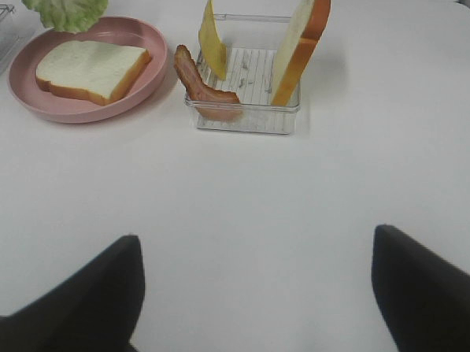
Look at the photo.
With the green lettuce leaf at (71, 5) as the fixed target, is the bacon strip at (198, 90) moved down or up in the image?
up
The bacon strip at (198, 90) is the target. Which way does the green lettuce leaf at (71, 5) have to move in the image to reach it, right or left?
right
